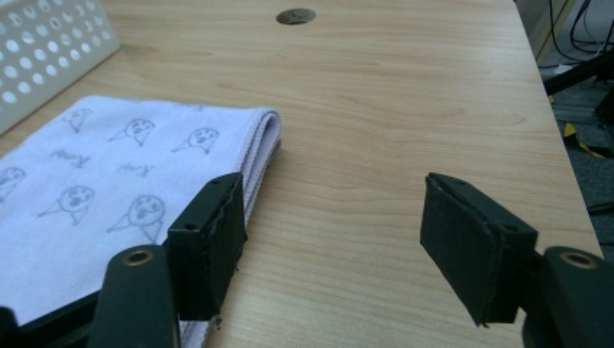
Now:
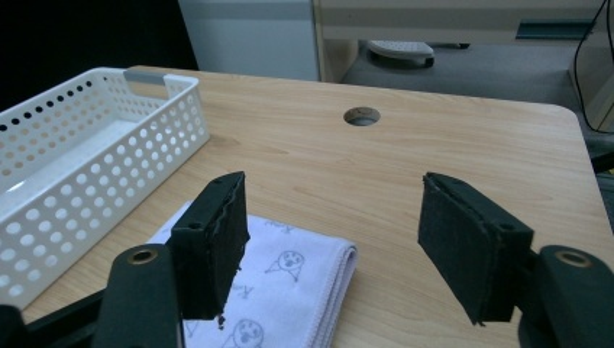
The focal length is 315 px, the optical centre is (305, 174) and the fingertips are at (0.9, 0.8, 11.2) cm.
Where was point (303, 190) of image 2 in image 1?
[228, 86]
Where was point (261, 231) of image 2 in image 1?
[169, 113]
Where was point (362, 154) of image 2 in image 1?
[295, 49]
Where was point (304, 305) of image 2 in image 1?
[215, 172]
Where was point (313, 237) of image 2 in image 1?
[229, 110]
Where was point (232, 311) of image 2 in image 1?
[128, 190]
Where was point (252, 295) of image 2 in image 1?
[153, 171]
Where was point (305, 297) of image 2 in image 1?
[216, 165]
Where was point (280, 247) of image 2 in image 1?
[191, 126]
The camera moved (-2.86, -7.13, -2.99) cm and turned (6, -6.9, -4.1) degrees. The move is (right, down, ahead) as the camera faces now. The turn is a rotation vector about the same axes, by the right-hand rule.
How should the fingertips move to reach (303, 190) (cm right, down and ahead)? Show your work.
In image 1: (228, 86)
Lens distortion: small
Corrected for the turn = (228, 86) rotated by (-6, 6.9, 4.1) degrees = (274, 118)
Disparity in y = 118 - 190 = -72 px
Pixels from centre = 118 - 174 = -56 px
Depth = (focal length * move down - pixels from centre * move ahead) / disparity = (315 * (-7.13) - (-56) * (-2.99)) / (-72) = (-2245.95 - 167.44) / (-72) = -2413.39 / (-72) = 33.5 cm
Right of the camera = (x - centre x) * depth / focal length = (303 - 305) * 33.5 / 315 = -0.2 cm
Down from the camera = (y - centre y) * depth / focal length = (190 - 174) * 33.5 / 315 = 1.7 cm
From the fingertips = (right, down, depth) - fingertips = (-0.2, 1.7, 33.5) - (0.9, 0.8, 11.2) = (-1.1, 0.9, 22.3) cm
Between the fingers? no
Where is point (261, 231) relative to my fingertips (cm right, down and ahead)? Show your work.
In image 1: (169, 113)
Lens distortion: small
Corrected for the turn = (169, 113) rotated by (-6, 6.9, 4.1) degrees = (217, 141)
Disparity in y = 141 - 231 = -90 px
Pixels from centre = 141 - 174 = -33 px
Depth = (focal length * move down - pixels from centre * move ahead) / disparity = (315 * (-7.13) - (-33) * (-2.99)) / (-90) = (-2245.95 - 98.67) / (-90) = -2344.62 / (-90) = 26.1 cm
Right of the camera = (x - centre x) * depth / focal length = (261 - 305) * 26.1 / 315 = -3.6 cm
Down from the camera = (y - centre y) * depth / focal length = (231 - 174) * 26.1 / 315 = 4.7 cm
From the fingertips = (right, down, depth) - fingertips = (-3.6, 4.7, 26.1) - (0.9, 0.8, 11.2) = (-4.5, 3.9, 14.9) cm
Between the fingers? no
